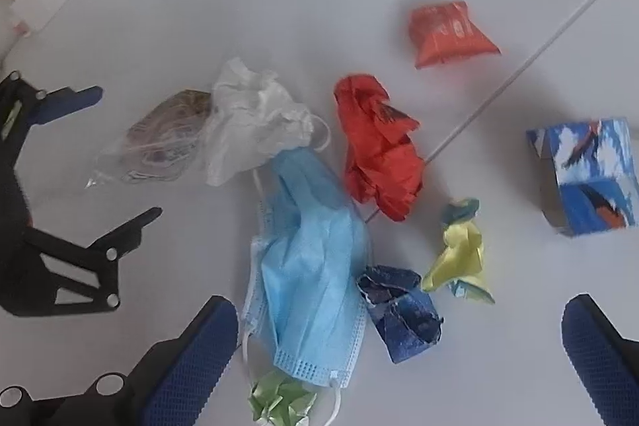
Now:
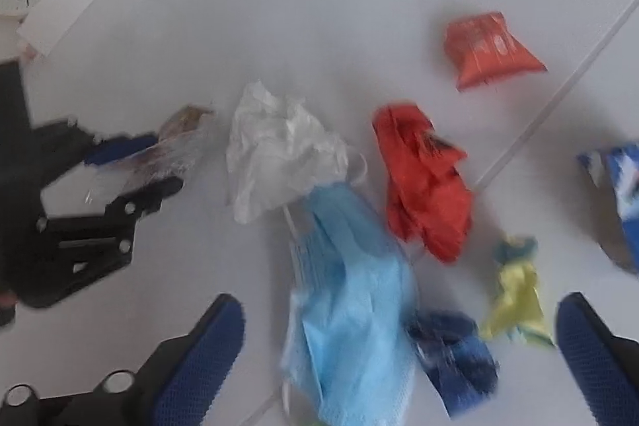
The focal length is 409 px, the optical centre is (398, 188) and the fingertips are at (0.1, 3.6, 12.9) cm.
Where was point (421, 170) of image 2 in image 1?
[376, 135]
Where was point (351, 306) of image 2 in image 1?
[304, 251]
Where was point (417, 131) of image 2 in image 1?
[373, 100]
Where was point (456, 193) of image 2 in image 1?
[407, 157]
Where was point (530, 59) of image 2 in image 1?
[486, 42]
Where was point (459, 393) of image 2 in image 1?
[402, 340]
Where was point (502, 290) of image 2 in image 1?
[446, 246]
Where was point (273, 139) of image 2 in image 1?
[247, 109]
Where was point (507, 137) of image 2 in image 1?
[462, 113]
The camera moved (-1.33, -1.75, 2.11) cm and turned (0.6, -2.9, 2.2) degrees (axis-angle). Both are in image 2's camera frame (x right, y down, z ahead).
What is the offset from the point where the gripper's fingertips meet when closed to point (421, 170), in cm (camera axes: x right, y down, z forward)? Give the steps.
Match in image 1: (376, 135)
Lens distortion: small
With the camera's turn undone = (376, 135) rotated by (-0.6, 2.9, -2.2) degrees = (395, 140)
Shift in y = 140 - 170 = -30 px
Pixels from centre = 140 - 188 = -48 px
Depth = (focal length * move down - pixels from centre * move ahead) / shift = (409 * (-1.75) - (-48) * 2.11) / (-30) = (-715.75 - (-101.28)) / (-30) = -614.47 / (-30) = 20.5 cm
Right of the camera = (x - centre x) * depth / focal length = (421 - 398) * 20.5 / 409 = 1.2 cm
Down from the camera = (y - centre y) * depth / focal length = (170 - 188) * 20.5 / 409 = -0.9 cm
Offset = (right, down, depth) - fingertips = (1.2, -0.9, 20.5) - (0.1, 3.6, 12.9) = (1.1, -4.5, 7.6) cm
Between the fingers? no
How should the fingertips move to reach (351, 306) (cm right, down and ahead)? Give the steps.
Match in image 1: (304, 251)
Lens distortion: small
With the camera's turn undone = (304, 251) rotated by (-0.6, 2.9, -2.2) degrees = (328, 258)
Shift in y = 258 - 306 = -48 px
Pixels from centre = 258 - 188 = 70 px
Depth = (focal length * move down - pixels from centre * move ahead) / shift = (409 * (-1.75) - 70 * 2.11) / (-48) = (-715.75 - 147.7) / (-48) = -863.45 / (-48) = 18.0 cm
Right of the camera: about -2.2 cm
Down from the camera: about 5.4 cm
Offset = (right, down, depth) - fingertips = (-2.2, 5.4, 18.0) - (0.1, 3.6, 12.9) = (-2.3, 1.8, 5.1) cm
Between the fingers? no
